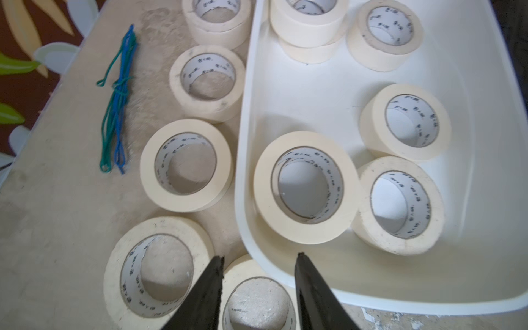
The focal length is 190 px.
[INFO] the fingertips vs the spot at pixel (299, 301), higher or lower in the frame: higher
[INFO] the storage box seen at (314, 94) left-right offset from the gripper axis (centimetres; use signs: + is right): 8.9
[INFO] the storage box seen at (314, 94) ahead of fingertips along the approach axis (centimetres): 26.6
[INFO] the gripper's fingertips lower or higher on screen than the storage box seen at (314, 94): lower
